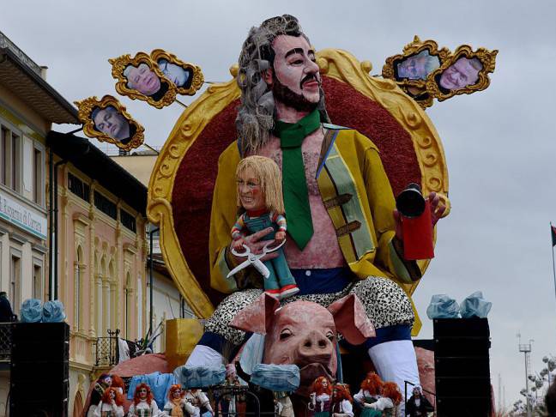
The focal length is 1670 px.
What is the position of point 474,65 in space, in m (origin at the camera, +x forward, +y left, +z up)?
(17.54, -2.06, 1.50)

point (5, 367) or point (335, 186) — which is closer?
point (335, 186)

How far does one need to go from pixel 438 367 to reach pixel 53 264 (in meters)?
23.2

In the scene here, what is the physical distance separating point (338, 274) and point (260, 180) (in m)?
1.22

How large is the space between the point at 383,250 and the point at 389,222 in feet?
0.96

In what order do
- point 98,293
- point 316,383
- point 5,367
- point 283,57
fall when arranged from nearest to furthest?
point 316,383 → point 283,57 → point 5,367 → point 98,293

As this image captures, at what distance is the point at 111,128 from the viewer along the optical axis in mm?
17383

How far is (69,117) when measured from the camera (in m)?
36.8

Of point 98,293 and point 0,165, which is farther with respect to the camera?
point 98,293

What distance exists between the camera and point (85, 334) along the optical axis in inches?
1538

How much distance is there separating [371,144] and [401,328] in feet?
6.79

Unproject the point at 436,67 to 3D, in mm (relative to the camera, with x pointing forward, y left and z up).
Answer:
(17586, -1671, 1490)

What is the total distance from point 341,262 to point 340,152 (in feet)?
3.53

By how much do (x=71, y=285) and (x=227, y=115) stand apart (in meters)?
21.5

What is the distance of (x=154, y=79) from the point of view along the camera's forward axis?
57.2 ft

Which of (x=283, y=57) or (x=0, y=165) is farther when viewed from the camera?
(x=0, y=165)

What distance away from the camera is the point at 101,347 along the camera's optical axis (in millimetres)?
40301

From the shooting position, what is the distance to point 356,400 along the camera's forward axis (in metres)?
14.5

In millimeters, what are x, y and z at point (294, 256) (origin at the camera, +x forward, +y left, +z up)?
(15999, -161, -457)

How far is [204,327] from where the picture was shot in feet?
52.1

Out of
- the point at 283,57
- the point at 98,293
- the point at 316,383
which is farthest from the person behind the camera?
the point at 98,293

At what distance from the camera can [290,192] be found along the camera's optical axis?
16031mm

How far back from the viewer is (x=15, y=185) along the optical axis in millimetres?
34463
